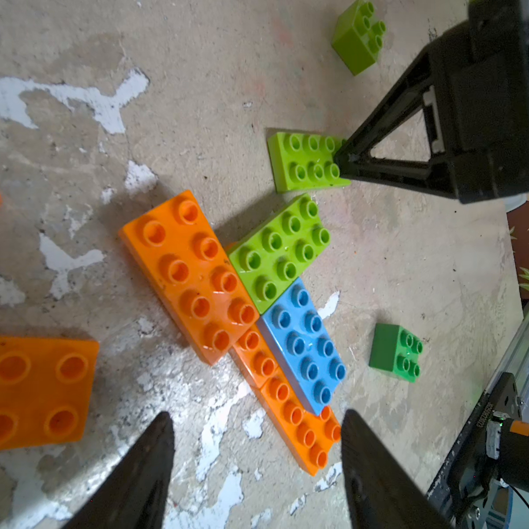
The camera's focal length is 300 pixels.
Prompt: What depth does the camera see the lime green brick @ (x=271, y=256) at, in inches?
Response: ~5.9 inches

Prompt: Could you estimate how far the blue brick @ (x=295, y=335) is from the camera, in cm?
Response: ~15.3 centimeters

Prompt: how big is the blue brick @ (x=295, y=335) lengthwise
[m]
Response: ~0.060 meters

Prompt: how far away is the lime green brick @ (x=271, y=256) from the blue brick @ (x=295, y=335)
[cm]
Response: ~4.0 centimeters

